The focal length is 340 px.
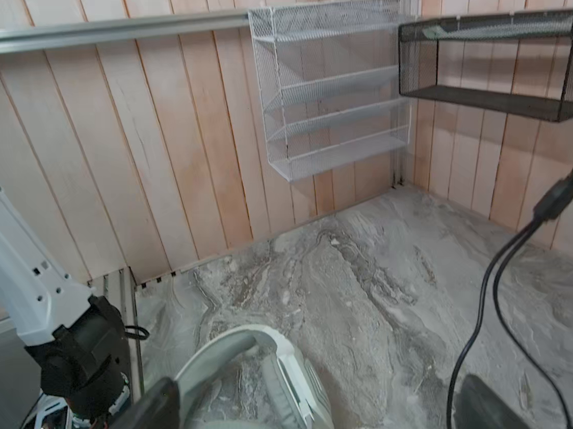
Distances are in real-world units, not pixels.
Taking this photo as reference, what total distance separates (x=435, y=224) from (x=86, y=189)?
2.351 ft

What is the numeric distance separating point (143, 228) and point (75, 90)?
0.276 meters

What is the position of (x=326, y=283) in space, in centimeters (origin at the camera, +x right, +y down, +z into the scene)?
(7.4, 11.7, 63.2)

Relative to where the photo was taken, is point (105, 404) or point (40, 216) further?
point (40, 216)

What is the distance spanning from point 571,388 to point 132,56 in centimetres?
82.2

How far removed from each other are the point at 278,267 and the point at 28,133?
1.601 ft

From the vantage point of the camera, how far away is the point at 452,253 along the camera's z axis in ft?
2.113

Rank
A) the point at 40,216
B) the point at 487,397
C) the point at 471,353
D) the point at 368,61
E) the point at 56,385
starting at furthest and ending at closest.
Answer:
the point at 368,61 > the point at 40,216 > the point at 471,353 > the point at 56,385 > the point at 487,397

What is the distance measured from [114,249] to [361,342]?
54.0cm

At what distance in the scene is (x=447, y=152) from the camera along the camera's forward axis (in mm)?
813

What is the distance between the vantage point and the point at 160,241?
0.789 m

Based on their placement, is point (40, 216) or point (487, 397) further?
point (40, 216)

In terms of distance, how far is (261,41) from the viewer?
0.677 m

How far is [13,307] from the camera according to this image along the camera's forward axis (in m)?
0.387

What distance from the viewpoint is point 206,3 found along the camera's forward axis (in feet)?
2.146

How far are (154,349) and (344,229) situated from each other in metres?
0.427

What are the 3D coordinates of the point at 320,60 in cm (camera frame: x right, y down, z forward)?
(8.0, -33.1, 76.7)

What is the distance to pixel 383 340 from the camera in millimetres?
506

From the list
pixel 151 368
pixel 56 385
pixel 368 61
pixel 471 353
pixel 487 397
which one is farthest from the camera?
pixel 368 61

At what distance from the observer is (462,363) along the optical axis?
1.483 ft

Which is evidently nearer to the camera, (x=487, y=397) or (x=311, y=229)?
(x=487, y=397)

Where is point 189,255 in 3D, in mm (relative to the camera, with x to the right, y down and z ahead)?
(-222, 87, 827)

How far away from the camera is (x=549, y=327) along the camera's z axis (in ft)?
1.550
